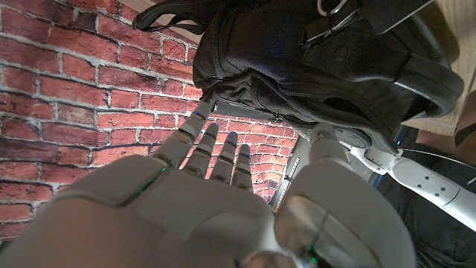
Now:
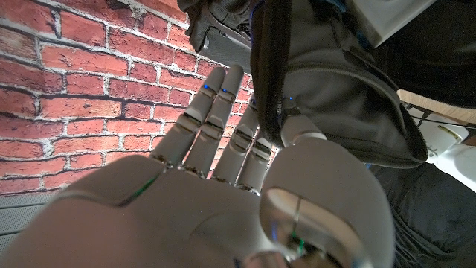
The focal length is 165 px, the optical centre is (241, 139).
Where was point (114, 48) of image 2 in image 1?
[145, 107]
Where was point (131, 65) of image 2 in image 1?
[156, 118]
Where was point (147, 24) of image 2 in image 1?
[168, 87]
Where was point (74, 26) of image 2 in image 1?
[119, 98]
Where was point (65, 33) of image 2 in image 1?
[113, 103]
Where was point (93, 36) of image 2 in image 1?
[131, 101]
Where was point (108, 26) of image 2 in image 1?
[141, 93]
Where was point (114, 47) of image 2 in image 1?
[145, 106]
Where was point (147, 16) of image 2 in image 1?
[168, 82]
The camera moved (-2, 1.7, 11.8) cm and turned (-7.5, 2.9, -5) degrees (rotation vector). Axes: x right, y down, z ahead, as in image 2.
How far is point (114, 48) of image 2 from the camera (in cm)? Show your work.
In image 1: (145, 107)
Lens distortion: small, but non-square pixels can throw off triangulation
Estimated depth ≈ 49.2 cm
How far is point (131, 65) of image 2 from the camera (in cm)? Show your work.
In image 1: (156, 118)
Lens distortion: small, but non-square pixels can throw off triangulation
Estimated depth ≈ 54.3 cm
